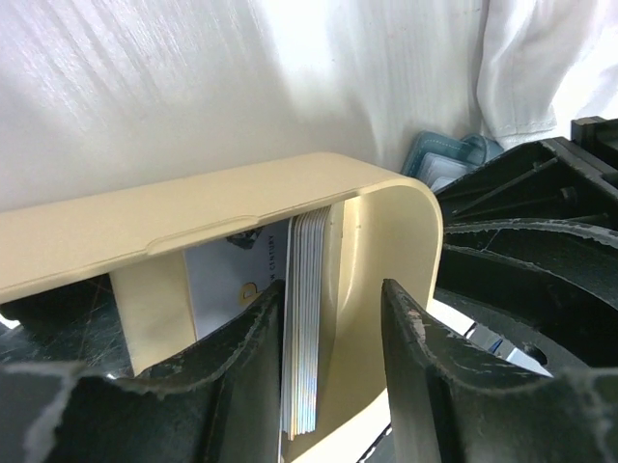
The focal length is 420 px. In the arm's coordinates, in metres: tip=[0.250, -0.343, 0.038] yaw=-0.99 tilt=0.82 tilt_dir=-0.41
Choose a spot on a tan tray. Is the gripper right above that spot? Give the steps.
Tan tray: pixel (4, 256)
Where the gripper would land: (288, 256)
Offset right in the picture: about -0.084 m
Offset up in the picture: about 0.045 m
Picture right, in the arm's axes = (cos(yaw), sin(yaw)) = (cos(-0.99), sin(-0.99)) = (0.549, -0.836)
Picture up, in the arm's axes = (-sin(yaw), cos(yaw)) = (0.836, 0.549)
Move = offset right * picture right + offset up * picture up = -0.084 * (0.549, -0.836) + 0.045 * (0.836, 0.549) = (-0.008, 0.095) m
Goal = tip + move = (0.250, -0.343) + (-0.008, 0.095) = (0.242, -0.248) m
Distance to move = sqrt((-0.008)^2 + 0.095^2) = 0.095 m
Lined up (within 0.02 m)? 0.095 >= 0.02, so no
